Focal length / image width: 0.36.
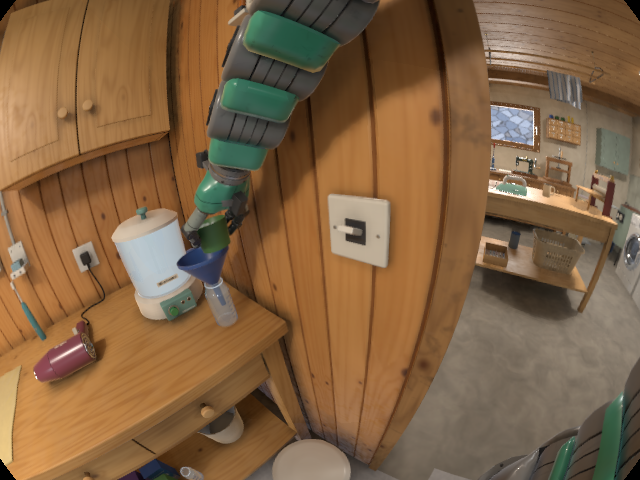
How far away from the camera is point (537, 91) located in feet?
6.44

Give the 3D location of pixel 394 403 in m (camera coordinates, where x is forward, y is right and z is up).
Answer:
(0.392, 0.157, -0.345)

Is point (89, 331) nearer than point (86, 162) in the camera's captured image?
Yes

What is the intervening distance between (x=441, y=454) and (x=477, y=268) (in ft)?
6.15

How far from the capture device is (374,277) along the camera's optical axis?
0.32 m

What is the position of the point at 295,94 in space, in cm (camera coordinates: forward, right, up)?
(19.4, -2.4, 14.0)

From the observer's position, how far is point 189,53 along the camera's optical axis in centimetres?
41.6

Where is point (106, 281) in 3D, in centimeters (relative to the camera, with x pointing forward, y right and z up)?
(56.9, -75.1, -14.6)

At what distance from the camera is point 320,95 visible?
0.26 m

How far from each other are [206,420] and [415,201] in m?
0.60

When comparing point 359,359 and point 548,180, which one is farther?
point 548,180

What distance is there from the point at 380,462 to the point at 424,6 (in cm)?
114.8

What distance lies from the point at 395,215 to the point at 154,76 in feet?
2.39

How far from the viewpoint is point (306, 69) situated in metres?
0.17

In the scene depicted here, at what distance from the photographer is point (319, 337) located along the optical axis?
46.4cm

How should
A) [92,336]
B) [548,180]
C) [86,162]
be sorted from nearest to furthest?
[92,336]
[86,162]
[548,180]

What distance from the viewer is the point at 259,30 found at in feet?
0.40

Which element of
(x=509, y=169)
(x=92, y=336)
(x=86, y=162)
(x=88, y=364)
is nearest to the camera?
(x=88, y=364)

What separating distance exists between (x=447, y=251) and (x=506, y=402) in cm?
137.8

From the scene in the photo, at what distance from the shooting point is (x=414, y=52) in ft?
0.55

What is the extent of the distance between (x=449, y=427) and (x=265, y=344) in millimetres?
1091

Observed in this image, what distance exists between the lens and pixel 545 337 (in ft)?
3.42

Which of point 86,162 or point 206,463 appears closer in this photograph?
point 86,162
